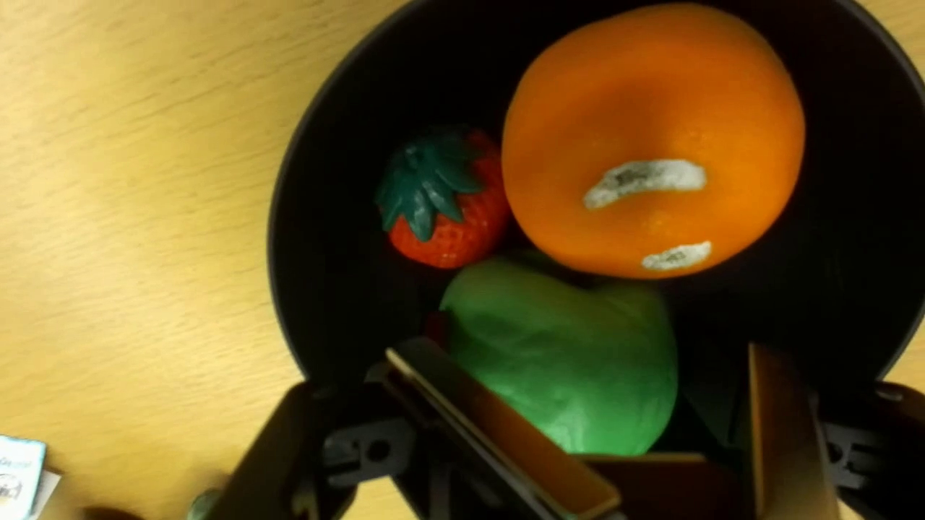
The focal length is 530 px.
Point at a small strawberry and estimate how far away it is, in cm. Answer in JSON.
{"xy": [441, 201], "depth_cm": 16.6}
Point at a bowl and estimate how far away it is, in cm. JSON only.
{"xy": [817, 293], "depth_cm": 15.9}
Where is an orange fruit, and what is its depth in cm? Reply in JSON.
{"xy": [656, 127], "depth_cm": 11.9}
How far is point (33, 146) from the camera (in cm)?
20.5
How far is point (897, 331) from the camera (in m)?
0.138
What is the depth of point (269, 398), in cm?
26.7
